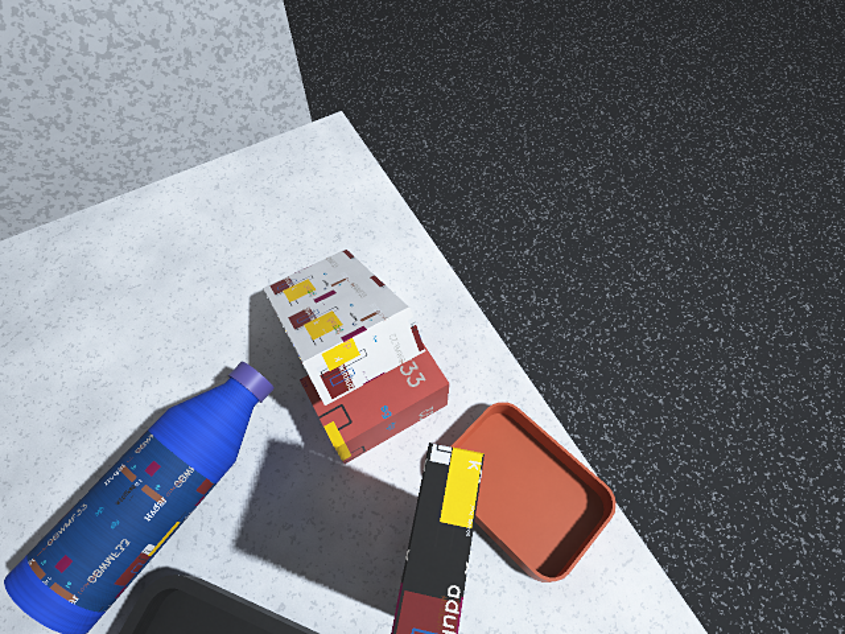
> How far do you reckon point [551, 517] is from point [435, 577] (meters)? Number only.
0.192
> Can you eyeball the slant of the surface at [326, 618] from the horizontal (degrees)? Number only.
0
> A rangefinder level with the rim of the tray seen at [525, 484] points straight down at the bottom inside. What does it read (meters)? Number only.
0.020
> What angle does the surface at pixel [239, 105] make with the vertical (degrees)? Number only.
0
